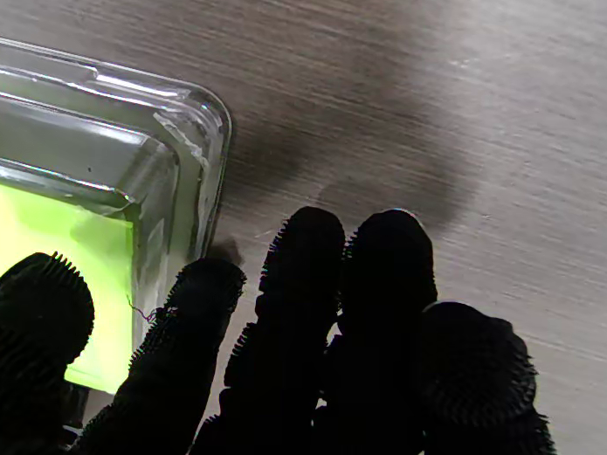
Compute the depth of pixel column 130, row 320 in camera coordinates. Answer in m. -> 0.151 m
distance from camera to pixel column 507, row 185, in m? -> 0.127 m
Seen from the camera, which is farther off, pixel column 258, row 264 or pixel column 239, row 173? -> pixel column 258, row 264
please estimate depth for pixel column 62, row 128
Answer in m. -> 0.112 m
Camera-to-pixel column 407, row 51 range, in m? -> 0.102 m
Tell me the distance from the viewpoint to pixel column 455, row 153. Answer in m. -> 0.121 m
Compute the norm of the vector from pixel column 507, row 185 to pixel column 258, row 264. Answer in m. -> 0.076 m
